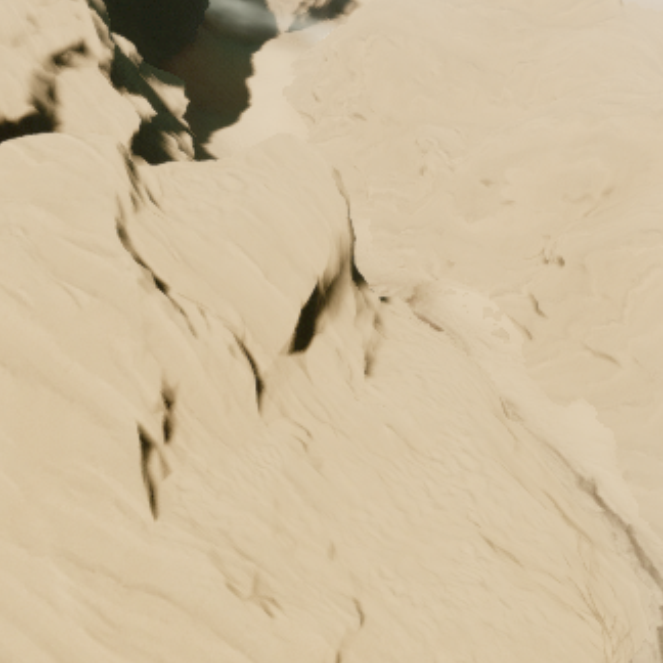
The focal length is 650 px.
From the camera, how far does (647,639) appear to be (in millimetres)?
23521

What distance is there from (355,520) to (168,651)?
6.08m

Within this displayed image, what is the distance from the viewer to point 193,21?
193 feet

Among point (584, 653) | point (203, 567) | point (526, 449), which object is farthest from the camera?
point (526, 449)

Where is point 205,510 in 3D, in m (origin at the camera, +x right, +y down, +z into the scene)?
(-2.82, 4.09, 14.33)

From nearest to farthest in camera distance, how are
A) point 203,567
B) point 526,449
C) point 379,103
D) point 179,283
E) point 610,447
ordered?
point 203,567
point 179,283
point 526,449
point 610,447
point 379,103

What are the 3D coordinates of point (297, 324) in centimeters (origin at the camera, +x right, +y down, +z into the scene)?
(-97, -6, 1950)

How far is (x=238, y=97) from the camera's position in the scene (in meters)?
58.2

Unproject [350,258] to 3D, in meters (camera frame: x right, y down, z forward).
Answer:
(0.72, -2.37, 23.79)

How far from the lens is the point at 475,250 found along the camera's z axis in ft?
136

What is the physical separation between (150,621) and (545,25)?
46401mm

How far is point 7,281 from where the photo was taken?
52.8 feet

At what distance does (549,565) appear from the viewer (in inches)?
693

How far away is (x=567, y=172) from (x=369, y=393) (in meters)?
23.1

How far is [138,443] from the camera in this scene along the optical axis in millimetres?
14192

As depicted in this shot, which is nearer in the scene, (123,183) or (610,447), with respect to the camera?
(123,183)

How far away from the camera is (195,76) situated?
5754 cm

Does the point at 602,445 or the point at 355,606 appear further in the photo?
the point at 602,445

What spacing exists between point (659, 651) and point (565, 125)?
28401 millimetres

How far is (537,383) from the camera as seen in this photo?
35.2 metres

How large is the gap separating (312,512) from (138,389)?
5123 millimetres

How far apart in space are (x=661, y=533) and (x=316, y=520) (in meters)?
19.7

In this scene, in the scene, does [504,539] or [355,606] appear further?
[504,539]
